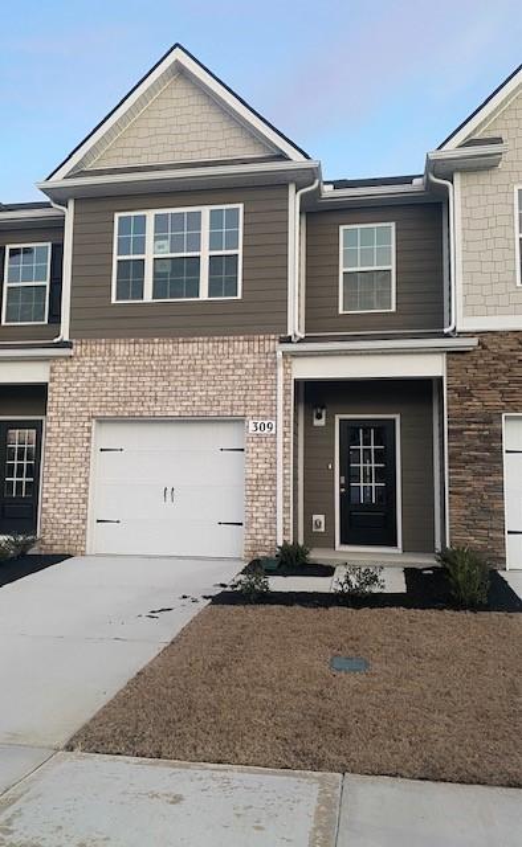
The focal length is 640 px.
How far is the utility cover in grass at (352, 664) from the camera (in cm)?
507.8
